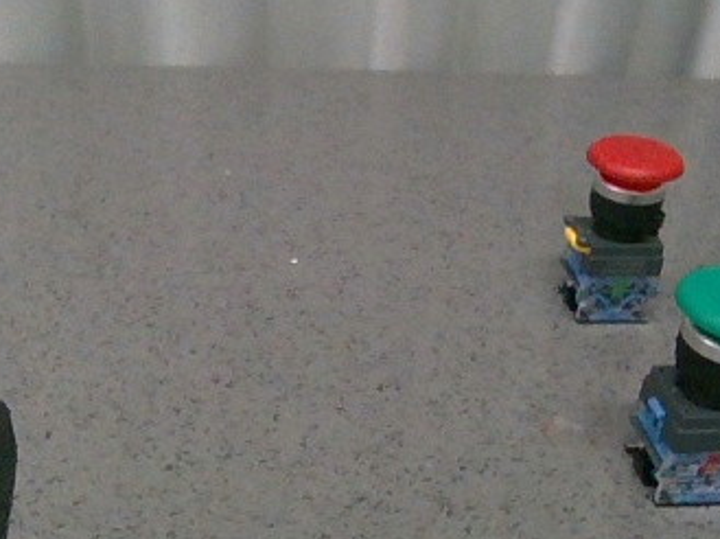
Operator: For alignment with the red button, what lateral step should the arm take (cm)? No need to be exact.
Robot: 13 centimetres to the right
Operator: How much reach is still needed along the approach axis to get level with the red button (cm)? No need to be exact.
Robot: around 24 centimetres
